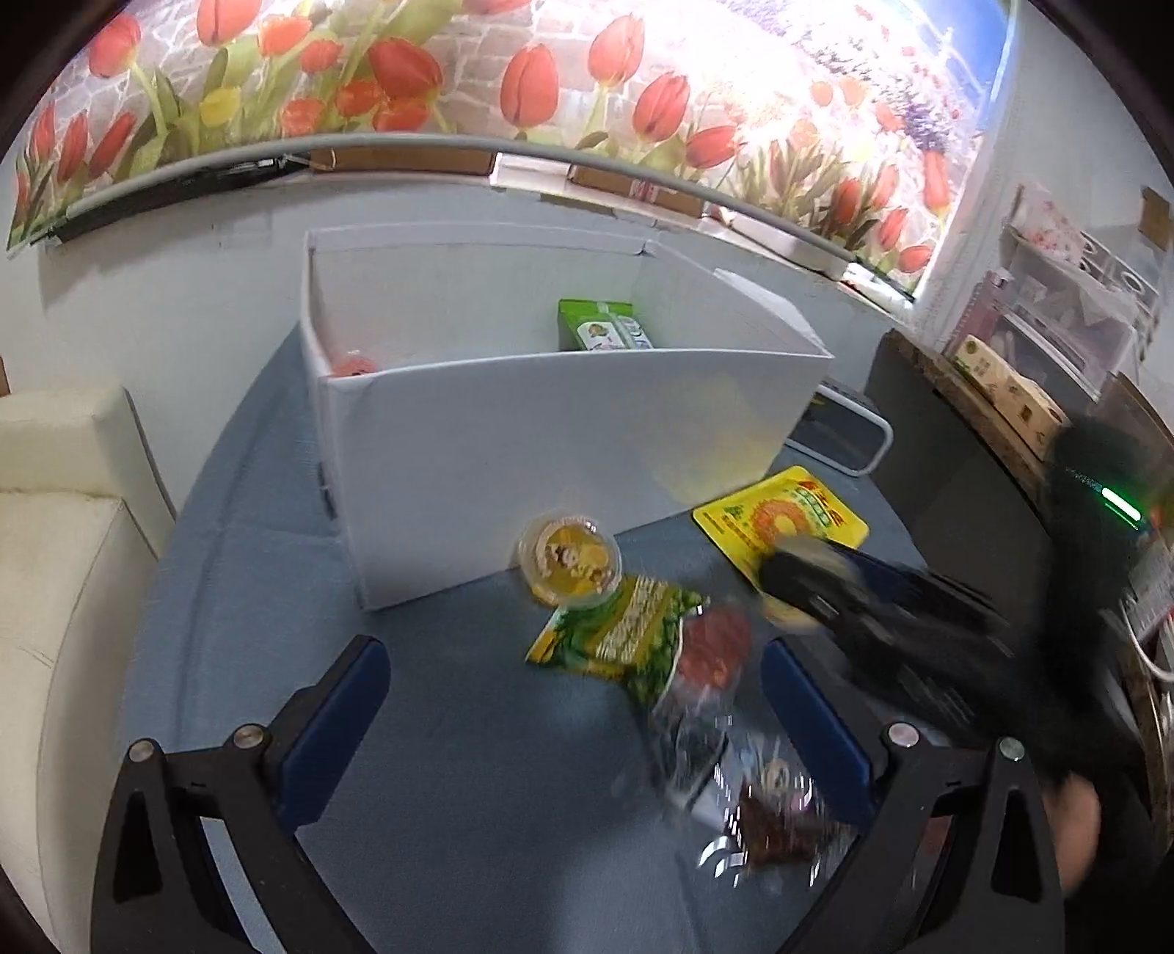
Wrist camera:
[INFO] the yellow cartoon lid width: 0.046 m.
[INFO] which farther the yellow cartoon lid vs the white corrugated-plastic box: The yellow cartoon lid.
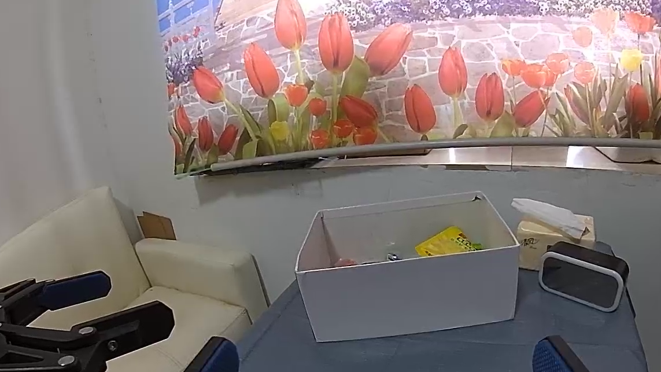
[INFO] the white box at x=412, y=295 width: 0.278 m.
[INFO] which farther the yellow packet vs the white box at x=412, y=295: The yellow packet.
